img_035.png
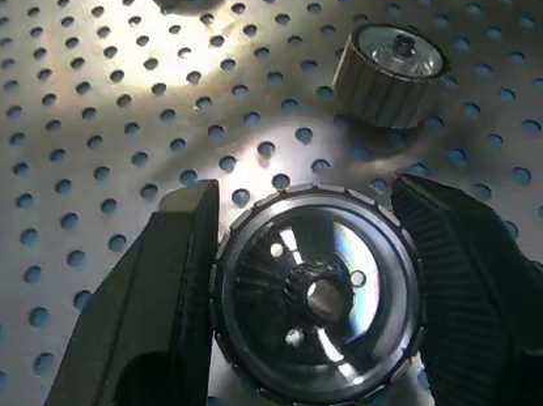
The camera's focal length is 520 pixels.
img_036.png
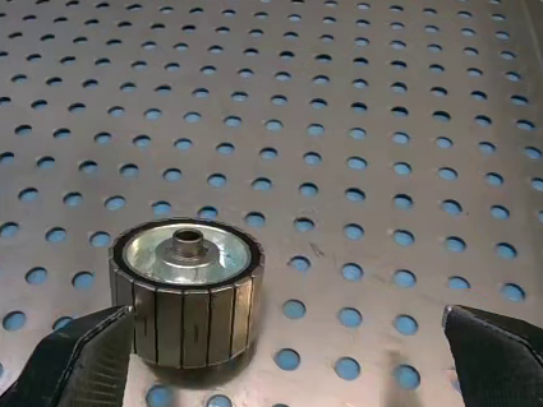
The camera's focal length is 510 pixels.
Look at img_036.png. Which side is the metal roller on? Left.
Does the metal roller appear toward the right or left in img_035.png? Right.
